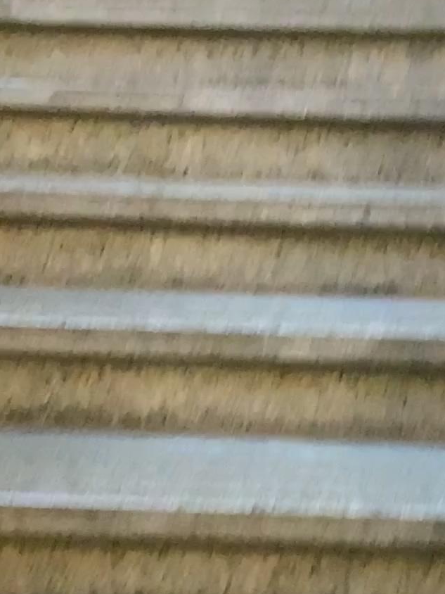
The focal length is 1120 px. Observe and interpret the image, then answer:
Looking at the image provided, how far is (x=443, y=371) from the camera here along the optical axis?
1.65 metres

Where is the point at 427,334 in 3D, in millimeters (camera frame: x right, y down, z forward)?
(314, 58, 1706)

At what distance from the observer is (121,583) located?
4.62ft

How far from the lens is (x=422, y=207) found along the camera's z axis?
204cm

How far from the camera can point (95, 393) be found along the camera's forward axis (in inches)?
65.6

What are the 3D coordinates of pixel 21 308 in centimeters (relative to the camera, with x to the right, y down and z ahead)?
(-33, 2, 187)

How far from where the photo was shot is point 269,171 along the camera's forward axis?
2.22 m

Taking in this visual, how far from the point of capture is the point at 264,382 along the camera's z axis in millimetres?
1668

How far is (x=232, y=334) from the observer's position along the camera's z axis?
68.4 inches

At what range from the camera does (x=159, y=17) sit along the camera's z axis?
264 cm

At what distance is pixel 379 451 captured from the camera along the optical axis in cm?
160

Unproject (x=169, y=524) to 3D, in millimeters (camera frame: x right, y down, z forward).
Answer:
(-70, 296, 1441)
